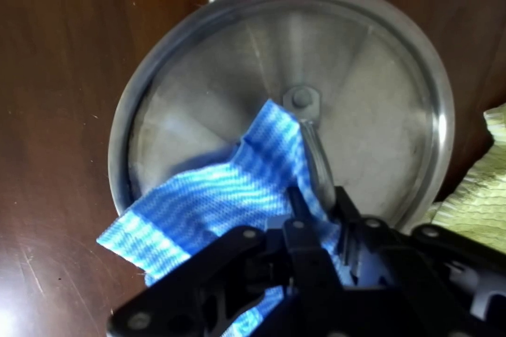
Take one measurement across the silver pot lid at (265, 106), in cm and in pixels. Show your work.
Real size ≈ 19.9 cm
Opposite edges: (120, 100), (453, 116)
Size in pixels = √((453 - 120)² + (116 - 100)²) = 333 px
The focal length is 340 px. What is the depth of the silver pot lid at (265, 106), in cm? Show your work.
Distance = focal length × real size / size in pixels = 340 × 19.9 / 333 = 20.3 cm
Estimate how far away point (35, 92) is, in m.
0.233
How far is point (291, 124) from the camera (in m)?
0.171
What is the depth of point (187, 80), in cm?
20.0
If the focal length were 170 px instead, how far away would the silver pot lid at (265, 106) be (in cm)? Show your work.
Distance = focal length × real size / size in pixels = 170 × 19.9 / 333 = 10.2 cm
